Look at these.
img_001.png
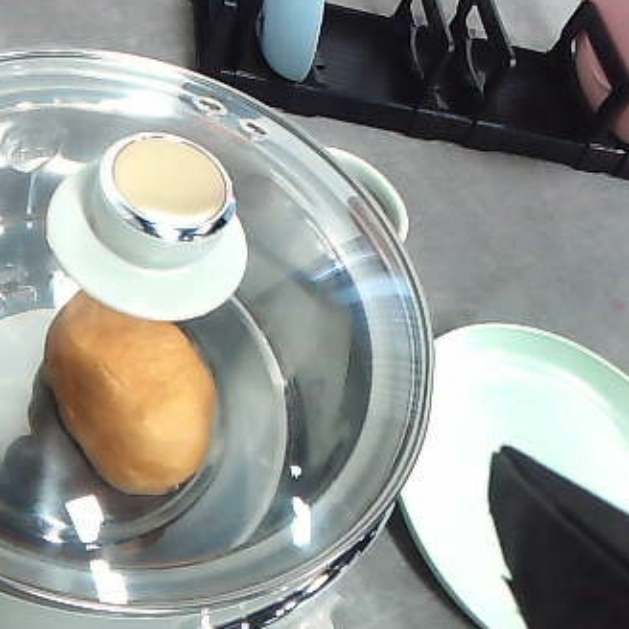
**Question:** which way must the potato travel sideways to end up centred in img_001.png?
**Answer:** Right

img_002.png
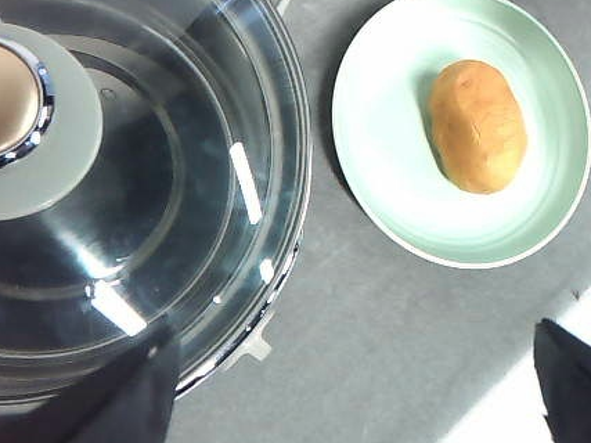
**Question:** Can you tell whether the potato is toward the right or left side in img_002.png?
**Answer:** Right

